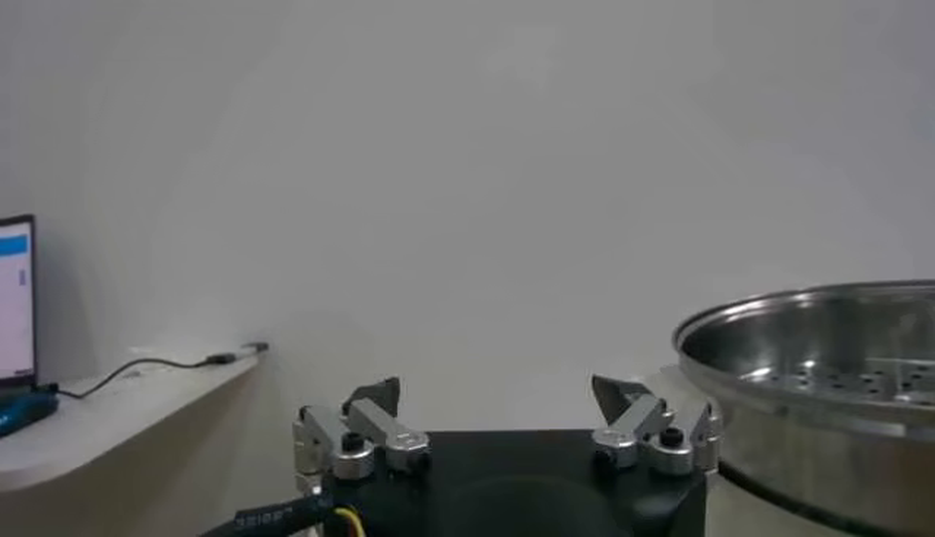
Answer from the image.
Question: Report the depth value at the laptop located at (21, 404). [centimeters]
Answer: 49.9 cm

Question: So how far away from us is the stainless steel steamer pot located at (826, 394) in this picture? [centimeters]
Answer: 24.9 cm

